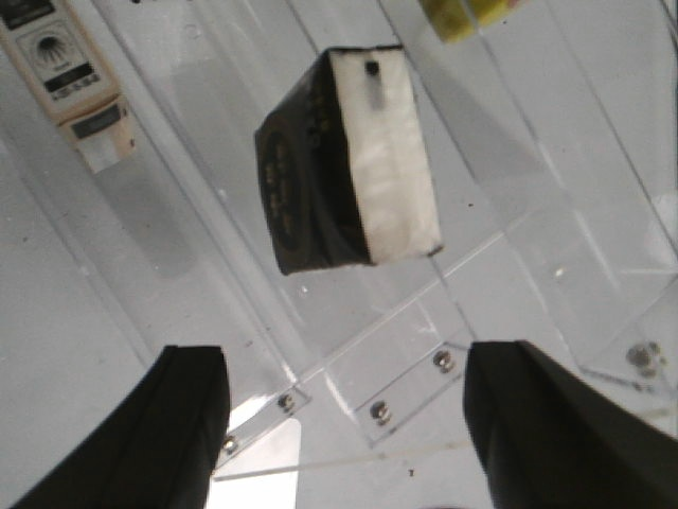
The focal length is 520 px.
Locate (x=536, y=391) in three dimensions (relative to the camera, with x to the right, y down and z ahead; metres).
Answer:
(0.036, 0.027, 0.095)

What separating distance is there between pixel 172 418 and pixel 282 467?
198 millimetres

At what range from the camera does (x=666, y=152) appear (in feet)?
1.20

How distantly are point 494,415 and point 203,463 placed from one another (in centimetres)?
5.2

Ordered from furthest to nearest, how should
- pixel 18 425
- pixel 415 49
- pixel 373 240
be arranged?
pixel 18 425 → pixel 415 49 → pixel 373 240

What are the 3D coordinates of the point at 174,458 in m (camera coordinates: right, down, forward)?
(-0.024, 0.032, 0.079)

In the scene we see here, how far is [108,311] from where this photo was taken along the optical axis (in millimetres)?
246

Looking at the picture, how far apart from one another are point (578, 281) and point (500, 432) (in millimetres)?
88

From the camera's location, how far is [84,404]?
24.0 centimetres

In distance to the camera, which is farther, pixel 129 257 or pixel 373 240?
pixel 129 257

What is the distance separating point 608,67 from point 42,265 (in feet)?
1.18

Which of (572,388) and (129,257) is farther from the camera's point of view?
(129,257)

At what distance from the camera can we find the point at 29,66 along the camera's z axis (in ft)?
0.53

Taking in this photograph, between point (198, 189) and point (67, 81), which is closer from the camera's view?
point (67, 81)

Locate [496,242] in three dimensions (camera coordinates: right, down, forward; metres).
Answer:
(0.097, 0.000, 0.317)

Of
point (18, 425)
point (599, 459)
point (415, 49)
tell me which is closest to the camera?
point (599, 459)

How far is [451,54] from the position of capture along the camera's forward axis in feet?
0.48

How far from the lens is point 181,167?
0.26m

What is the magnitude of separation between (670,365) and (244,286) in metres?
0.18

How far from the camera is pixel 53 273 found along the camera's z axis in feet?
0.79

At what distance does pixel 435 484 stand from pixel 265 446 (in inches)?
3.99

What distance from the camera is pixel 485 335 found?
0.31 metres

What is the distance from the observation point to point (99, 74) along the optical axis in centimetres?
16.8
